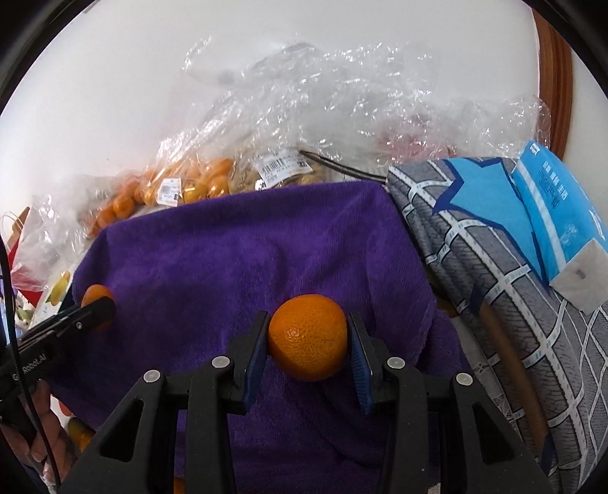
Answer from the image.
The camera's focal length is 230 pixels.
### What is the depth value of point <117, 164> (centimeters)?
33.0 cm

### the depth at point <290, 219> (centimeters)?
19.8 cm

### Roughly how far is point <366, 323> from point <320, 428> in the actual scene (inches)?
2.6 in

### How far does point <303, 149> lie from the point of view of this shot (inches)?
9.3 in

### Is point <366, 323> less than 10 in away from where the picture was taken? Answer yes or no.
yes

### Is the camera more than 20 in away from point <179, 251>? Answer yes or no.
no

